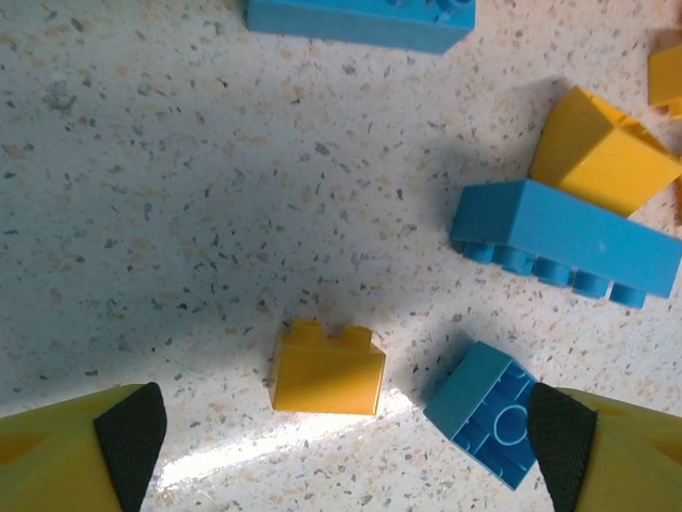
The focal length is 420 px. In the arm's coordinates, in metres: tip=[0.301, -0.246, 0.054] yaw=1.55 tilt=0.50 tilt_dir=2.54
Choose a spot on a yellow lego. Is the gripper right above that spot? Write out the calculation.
Yellow lego: pixel (323, 373)
Spot straight below the gripper: (319, 369)
Gap right in the picture ≈ 0.001 m
Gap up in the picture ≈ -0.001 m
Picture right, in the arm's axes = (cos(yaw), sin(yaw)) = (cos(1.55), sin(1.55)) = (0.021, 1.000)
Picture up, in the arm's axes = (-sin(yaw), cos(yaw)) = (-1.000, 0.021)
Move = gap right × picture right + gap up × picture up = 0.001 × (0.021, 1.000) + (-0.001) × (-1.000, 0.021) = (0.001, 0.001) m
Target = tip + move = (0.301, -0.246) + (0.001, 0.001) = (0.302, -0.245) m
Length of the move = √(0.001² + 0.001²) = 0.001 m
Lined up (within 0.02 m)? 0.001 < 0.02, so yes
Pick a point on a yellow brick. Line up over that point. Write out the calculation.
Yellow brick: pixel (664, 63)
Spot straight below the gripper: (319, 369)
Gap right in the picture ≈ 0.132 m
Gap up in the picture ≈ 0.103 m
Picture right, in the arm's axes = (cos(yaw), sin(yaw)) = (cos(1.55), sin(1.55)) = (0.021, 1.000)
Picture up, in the arm's axes = (-sin(yaw), cos(yaw)) = (-1.000, 0.021)
Move = gap right × picture right + gap up × picture up = 0.132 × (0.021, 1.000) + 0.103 × (-1.000, 0.021) = (-0.100, 0.134) m
Target = tip + move = (0.301, -0.246) + (-0.100, 0.134) = (0.201, -0.112) m
Length of the move = √((-0.100)² + 0.134²) = 0.167 m
Lined up before moving (within 0.02 m)? 0.167 ≥ 0.02, so no
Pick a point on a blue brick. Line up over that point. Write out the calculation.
Blue brick: pixel (420, 26)
Spot straight below the gripper: (319, 369)
Gap right in the picture ≈ 0.028 m
Gap up in the picture ≈ 0.099 m
Picture right, in the arm's axes = (cos(yaw), sin(yaw)) = (cos(1.55), sin(1.55)) = (0.021, 1.000)
Picture up, in the arm's axes = (-sin(yaw), cos(yaw)) = (-1.000, 0.021)
Move = gap right × picture right + gap up × picture up = 0.028 × (0.021, 1.000) + 0.099 × (-1.000, 0.021) = (-0.098, 0.030) m
Target = tip + move = (0.301, -0.246) + (-0.098, 0.030) = (0.203, -0.216) m
Length of the move = √((-0.098)² + 0.030²) = 0.102 m
Lined up before moving (within 0.02 m)? 0.102 ≥ 0.02, so no
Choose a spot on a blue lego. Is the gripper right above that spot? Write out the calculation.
Blue lego: pixel (480, 408)
Spot straight below the gripper: (319, 369)
Gap right in the picture ≈ 0.052 m
Gap up in the picture ≈ -0.016 m
Picture right, in the arm's axes = (cos(yaw), sin(yaw)) = (cos(1.55), sin(1.55)) = (0.021, 1.000)
Picture up, in the arm's axes = (-sin(yaw), cos(yaw)) = (-1.000, 0.021)
Move = gap right × picture right + gap up × picture up = 0.052 × (0.021, 1.000) + (-0.016) × (-1.000, 0.021) = (0.017, 0.052) m
Target = tip + move = (0.301, -0.246) + (0.017, 0.052) = (0.318, -0.194) m
Length of the move = √(0.017² + 0.052²) = 0.055 m
Lined up (within 0.02 m)? 0.055 ≥ 0.02, so no
